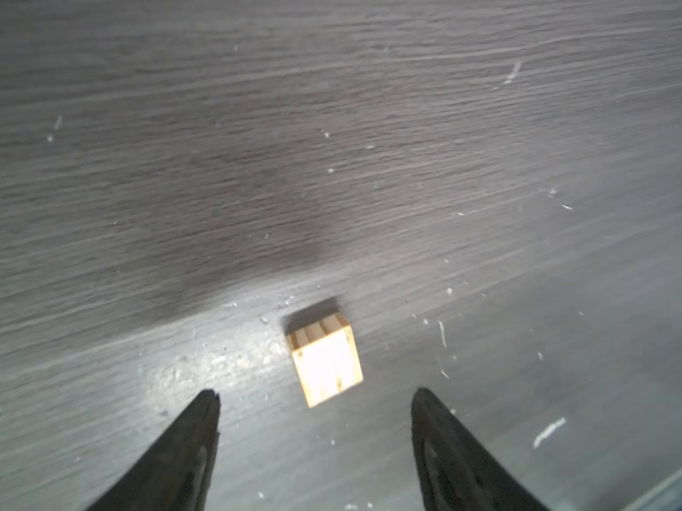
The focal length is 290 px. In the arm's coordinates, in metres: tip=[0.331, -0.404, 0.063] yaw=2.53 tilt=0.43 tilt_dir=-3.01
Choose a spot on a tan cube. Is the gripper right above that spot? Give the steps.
Tan cube: at (322, 343)
Going straight down, the gripper lands at: (277, 343)
Error right in the image ≈ 0.017 m
Error up in the image ≈ 0.003 m
Image right, in the arm's axes = (cos(yaw), sin(yaw)) = (cos(2.53), sin(2.53)) = (-0.819, 0.574)
Image up, in the arm's axes = (-sin(yaw), cos(yaw)) = (-0.574, -0.819)
Move = error right × image right + error up × image up = 0.017 × (-0.819, 0.574) + 0.003 × (-0.574, -0.819) = (-0.016, 0.007) m
Target = tip + move = (0.331, -0.404) + (-0.016, 0.007) = (0.315, -0.397) m
Length of the move = √((-0.016)² + 0.007²) = 0.017 m
Lined up (within 0.02 m)? 0.017 < 0.02, so yes
